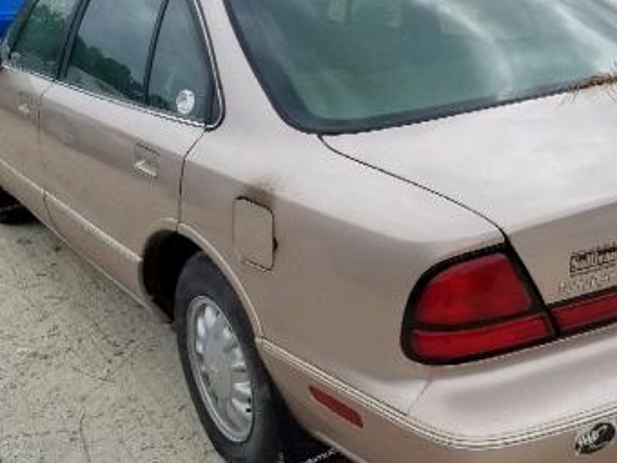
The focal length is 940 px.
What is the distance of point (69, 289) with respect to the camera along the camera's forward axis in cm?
452

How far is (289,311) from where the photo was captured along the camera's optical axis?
2.37 meters

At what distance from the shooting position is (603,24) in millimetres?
3164

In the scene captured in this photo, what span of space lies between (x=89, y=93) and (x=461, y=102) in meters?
1.55

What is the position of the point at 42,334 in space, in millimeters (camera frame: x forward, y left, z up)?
(4088, 1106, -428)

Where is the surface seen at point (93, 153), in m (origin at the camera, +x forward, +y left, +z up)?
(3.44, 0.77, 0.28)

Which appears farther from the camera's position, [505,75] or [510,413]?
[505,75]

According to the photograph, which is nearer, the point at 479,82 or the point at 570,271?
the point at 570,271

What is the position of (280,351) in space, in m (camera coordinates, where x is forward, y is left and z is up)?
(2.46, 0.07, -0.31)

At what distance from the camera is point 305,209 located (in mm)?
2278

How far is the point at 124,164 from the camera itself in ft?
10.5

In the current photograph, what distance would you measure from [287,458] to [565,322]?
1.03 meters

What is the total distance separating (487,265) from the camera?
78.7 inches

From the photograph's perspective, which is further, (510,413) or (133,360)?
(133,360)

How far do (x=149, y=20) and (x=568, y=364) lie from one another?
6.30 feet

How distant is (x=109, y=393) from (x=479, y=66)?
1.83 m

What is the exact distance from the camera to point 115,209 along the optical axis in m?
3.34

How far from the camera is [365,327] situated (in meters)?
2.15

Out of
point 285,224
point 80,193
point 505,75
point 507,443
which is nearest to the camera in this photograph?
point 507,443

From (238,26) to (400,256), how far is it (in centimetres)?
109

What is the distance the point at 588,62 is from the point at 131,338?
7.12 ft

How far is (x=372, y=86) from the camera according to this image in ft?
8.72

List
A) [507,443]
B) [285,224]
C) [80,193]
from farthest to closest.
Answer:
[80,193] > [285,224] > [507,443]
